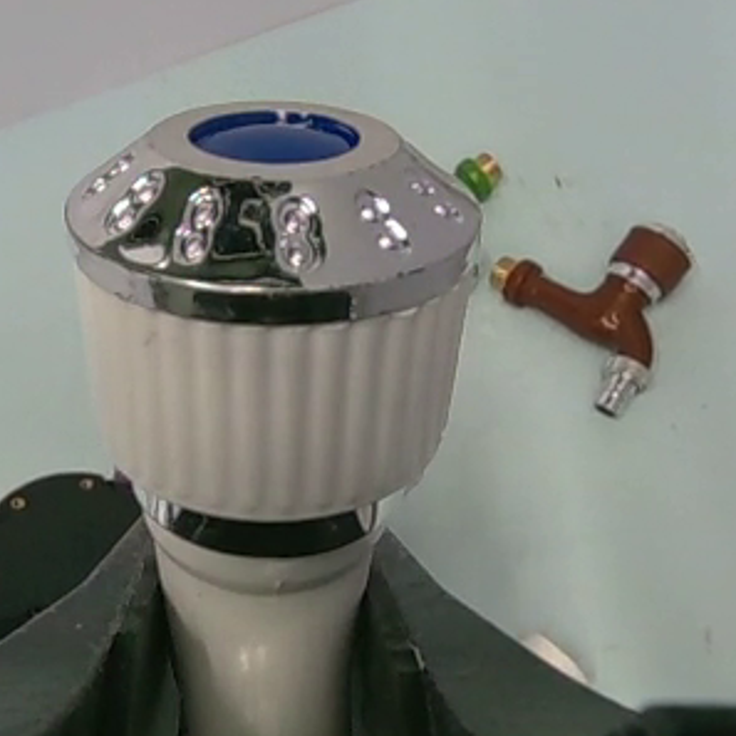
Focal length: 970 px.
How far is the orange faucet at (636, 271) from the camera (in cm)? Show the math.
Actual size ≈ 7.3 cm
Edges: (569, 329), (679, 236)
Size in pixels = √((679 − 569)² + (329 − 236)²) = 144 px
Depth = focal length × actual size ÷ size in pixels = 970 × 7.3 ÷ 144 = 49.2 cm
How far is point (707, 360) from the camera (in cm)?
50.6
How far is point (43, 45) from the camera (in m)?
0.760
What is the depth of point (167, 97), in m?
0.763
